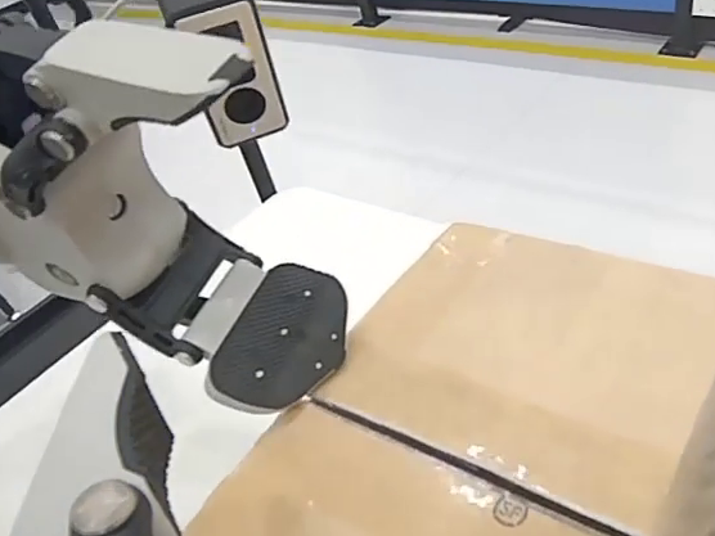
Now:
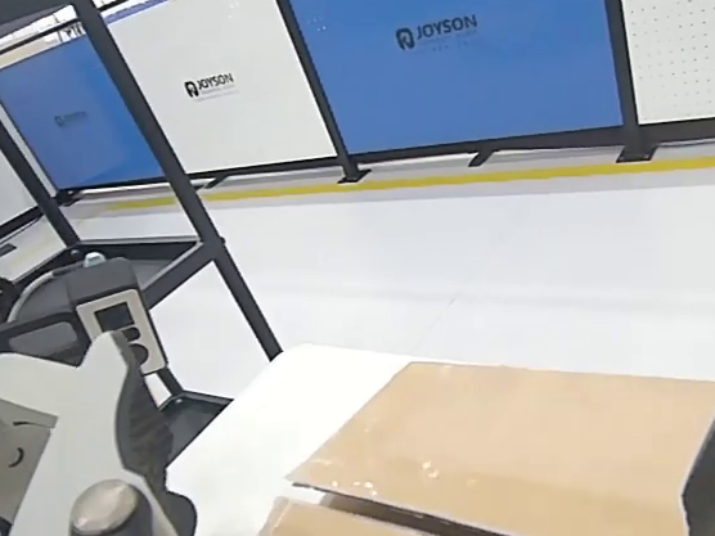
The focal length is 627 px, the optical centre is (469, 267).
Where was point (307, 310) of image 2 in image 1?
[304, 156]
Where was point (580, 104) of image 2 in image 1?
out of view
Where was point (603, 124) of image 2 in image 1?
[653, 7]
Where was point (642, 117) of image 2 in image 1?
[697, 7]
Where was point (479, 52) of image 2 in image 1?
out of view
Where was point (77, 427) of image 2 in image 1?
on the gripper
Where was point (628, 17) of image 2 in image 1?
out of view
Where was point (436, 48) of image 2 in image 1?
out of view
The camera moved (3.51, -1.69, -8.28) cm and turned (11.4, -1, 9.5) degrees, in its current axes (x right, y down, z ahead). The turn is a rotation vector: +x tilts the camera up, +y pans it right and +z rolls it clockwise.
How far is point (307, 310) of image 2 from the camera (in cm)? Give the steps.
Match in image 1: (304, 156)
Lens distortion: small
Corrected for the turn = (304, 156) rotated by (-11.4, 1, -9.5) degrees = (312, 309)
Disparity in x = 312 − 307 = 5 px, too small to triangulate
Depth by eye ≈ 199.4 cm
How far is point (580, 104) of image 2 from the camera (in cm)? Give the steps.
Match in image 1: out of view, so can't triangulate
Depth by eye ≈ 221.2 cm
